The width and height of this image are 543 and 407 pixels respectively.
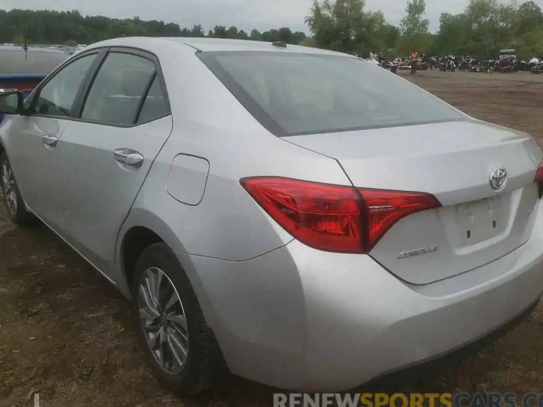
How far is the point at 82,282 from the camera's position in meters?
3.55

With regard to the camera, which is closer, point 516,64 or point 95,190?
point 95,190

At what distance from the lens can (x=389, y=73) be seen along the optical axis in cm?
315

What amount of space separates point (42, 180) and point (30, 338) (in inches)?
42.4

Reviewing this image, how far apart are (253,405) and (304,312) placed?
87 centimetres

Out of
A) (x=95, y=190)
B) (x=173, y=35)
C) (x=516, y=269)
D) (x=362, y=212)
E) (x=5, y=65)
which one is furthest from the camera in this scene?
(x=5, y=65)

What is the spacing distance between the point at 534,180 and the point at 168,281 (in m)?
1.60

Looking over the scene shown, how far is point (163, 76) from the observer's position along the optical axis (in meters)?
2.50

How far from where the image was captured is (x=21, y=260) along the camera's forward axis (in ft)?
12.7

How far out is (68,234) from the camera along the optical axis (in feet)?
10.7

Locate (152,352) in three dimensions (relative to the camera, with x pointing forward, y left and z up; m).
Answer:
(2.51, 0.55, -0.69)

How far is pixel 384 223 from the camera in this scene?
1.74 metres

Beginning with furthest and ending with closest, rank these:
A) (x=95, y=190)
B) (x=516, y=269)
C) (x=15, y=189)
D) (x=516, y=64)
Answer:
(x=516, y=64)
(x=15, y=189)
(x=95, y=190)
(x=516, y=269)

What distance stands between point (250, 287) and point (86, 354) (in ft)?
4.44

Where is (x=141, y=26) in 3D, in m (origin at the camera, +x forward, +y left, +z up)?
(25.20, 6.13, 8.33)

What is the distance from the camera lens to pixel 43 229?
4.54 meters

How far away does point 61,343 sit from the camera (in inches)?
112

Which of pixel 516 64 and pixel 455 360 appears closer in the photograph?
pixel 455 360

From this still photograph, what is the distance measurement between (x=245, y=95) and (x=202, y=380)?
1.18 m

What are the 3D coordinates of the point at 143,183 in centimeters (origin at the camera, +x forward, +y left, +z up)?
(230, 55, 9)

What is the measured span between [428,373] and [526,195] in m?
0.87

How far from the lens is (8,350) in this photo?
9.07 feet

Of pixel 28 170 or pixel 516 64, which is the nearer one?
pixel 28 170
